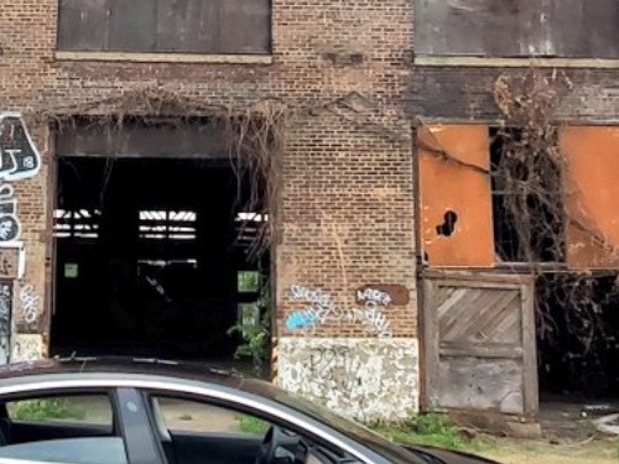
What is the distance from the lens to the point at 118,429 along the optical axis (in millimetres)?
4441

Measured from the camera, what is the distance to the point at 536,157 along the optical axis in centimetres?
1415

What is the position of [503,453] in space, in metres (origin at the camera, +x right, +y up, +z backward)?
(2.19, -2.52, -11.63)

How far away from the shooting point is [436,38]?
14323 mm

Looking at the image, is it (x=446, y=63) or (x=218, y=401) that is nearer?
(x=218, y=401)

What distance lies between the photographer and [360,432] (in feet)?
15.7

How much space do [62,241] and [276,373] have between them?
12.6m

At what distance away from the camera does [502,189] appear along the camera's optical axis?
14.2 meters

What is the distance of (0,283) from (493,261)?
6831mm

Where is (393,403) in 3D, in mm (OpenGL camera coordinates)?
(1099, -2294, -13471)

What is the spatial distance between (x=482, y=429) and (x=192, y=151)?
5.42m

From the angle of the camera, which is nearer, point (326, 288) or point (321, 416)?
point (321, 416)

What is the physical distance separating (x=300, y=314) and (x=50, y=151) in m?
4.15

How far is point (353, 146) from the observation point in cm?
1387

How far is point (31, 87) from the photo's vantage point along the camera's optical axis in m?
13.5

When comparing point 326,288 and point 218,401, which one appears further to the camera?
point 326,288

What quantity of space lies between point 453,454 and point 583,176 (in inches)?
376

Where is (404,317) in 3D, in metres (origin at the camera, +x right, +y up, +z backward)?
(1.27, -1.16, -13.69)

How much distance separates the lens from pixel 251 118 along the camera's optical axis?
13726 mm

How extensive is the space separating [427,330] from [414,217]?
5.17 ft

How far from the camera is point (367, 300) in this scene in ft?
44.8
